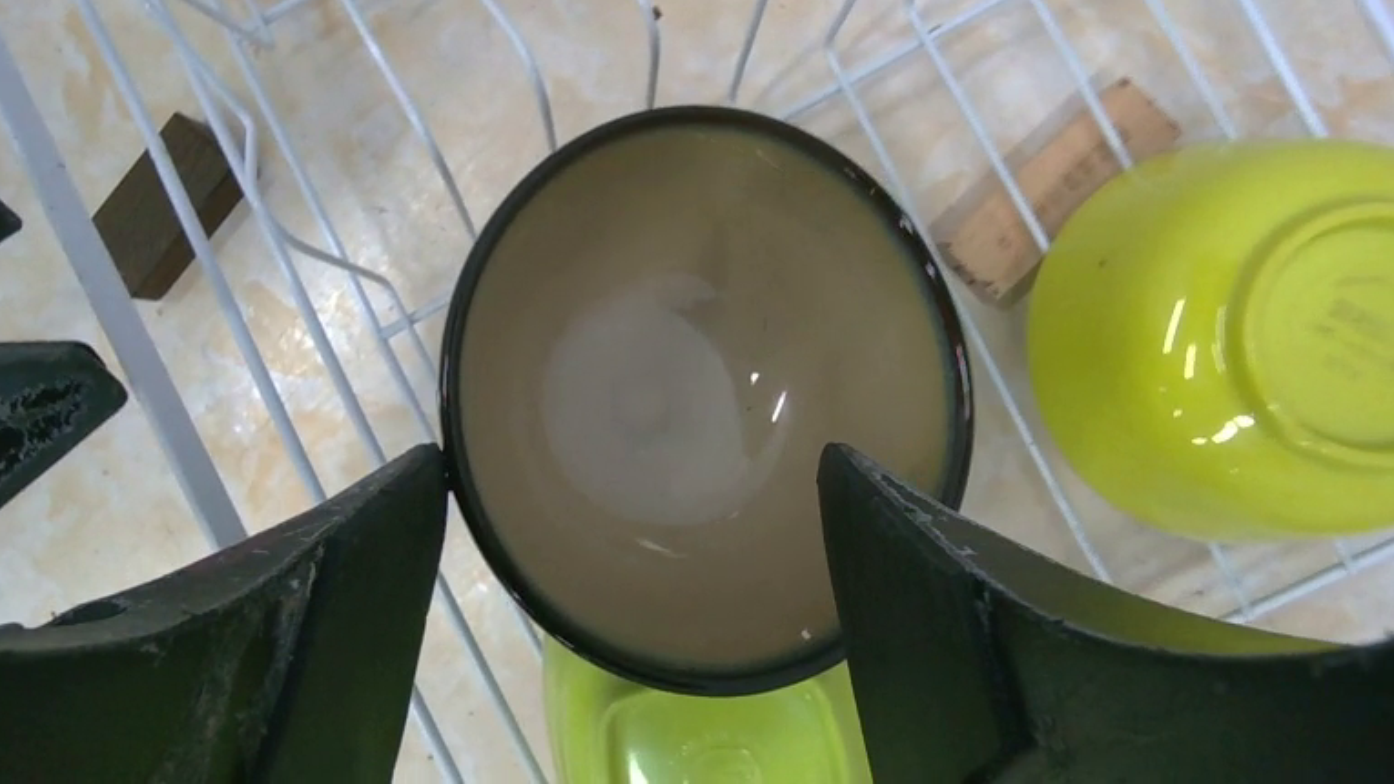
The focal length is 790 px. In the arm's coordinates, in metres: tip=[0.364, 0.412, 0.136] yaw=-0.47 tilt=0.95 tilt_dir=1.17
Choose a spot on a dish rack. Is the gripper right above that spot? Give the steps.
Dish rack: pixel (999, 4)
Spot straight below the gripper: (641, 456)
Gap right in the image: about 0.108 m
Gap up in the image: about 0.142 m
Image right, in the arm's axes = (cos(yaw), sin(yaw)) = (cos(-0.47), sin(-0.47)) = (0.892, -0.453)
Image up, in the arm's axes = (-sin(yaw), cos(yaw)) = (0.453, 0.892)
Move = gap right * image right + gap up * image up = 0.108 * (0.892, -0.453) + 0.142 * (0.453, 0.892) = (0.161, 0.078) m
New position = tip + move = (0.364, 0.412) + (0.161, 0.078) = (0.525, 0.490) m
Length of the move = sqrt(0.161^2 + 0.078^2) = 0.179 m
Lined up (within 0.02 m)? 0.179 >= 0.02, so no
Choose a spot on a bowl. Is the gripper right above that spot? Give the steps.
Bowl: pixel (1230, 296)
Spot straight below the gripper: (641, 456)
Gap right in the image: about 0.132 m
Gap up in the image: about 0.037 m
Image right, in the arm's axes = (cos(yaw), sin(yaw)) = (cos(-0.47), sin(-0.47)) = (0.892, -0.453)
Image up, in the arm's axes = (-sin(yaw), cos(yaw)) = (0.453, 0.892)
Move = gap right * image right + gap up * image up = 0.132 * (0.892, -0.453) + 0.037 * (0.453, 0.892) = (0.135, -0.027) m
New position = tip + move = (0.364, 0.412) + (0.135, -0.027) = (0.499, 0.385) m
Length of the move = sqrt(0.135^2 + (-0.027)^2) = 0.138 m
Lined up (within 0.02 m)? 0.138 >= 0.02, so no
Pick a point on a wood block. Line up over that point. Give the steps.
Wood block: pixel (135, 217)
Spot straight below the gripper: (641, 456)
Gap right in the image: about -0.181 m
Gap up in the image: about 0.074 m
Image right, in the arm's axes = (cos(yaw), sin(yaw)) = (cos(-0.47), sin(-0.47)) = (0.892, -0.453)
Image up, in the arm's axes = (-sin(yaw), cos(yaw)) = (0.453, 0.892)
Move = gap right * image right + gap up * image up = -0.181 * (0.892, -0.453) + 0.074 * (0.453, 0.892) = (-0.128, 0.148) m
New position = tip + move = (0.364, 0.412) + (-0.128, 0.148) = (0.236, 0.560) m
Length of the move = sqrt((-0.128)^2 + 0.148^2) = 0.196 m
Lined up before moving (within 0.02 m)? 0.196 >= 0.02, so no
